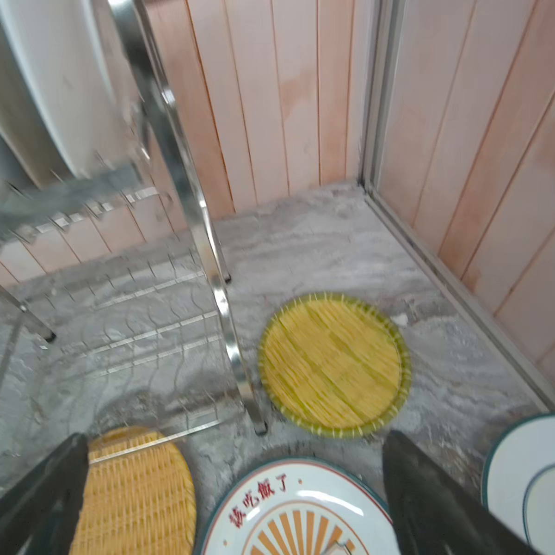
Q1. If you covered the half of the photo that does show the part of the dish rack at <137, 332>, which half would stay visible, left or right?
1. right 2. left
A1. 1

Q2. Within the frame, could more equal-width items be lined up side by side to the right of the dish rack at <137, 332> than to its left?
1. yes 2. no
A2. 1

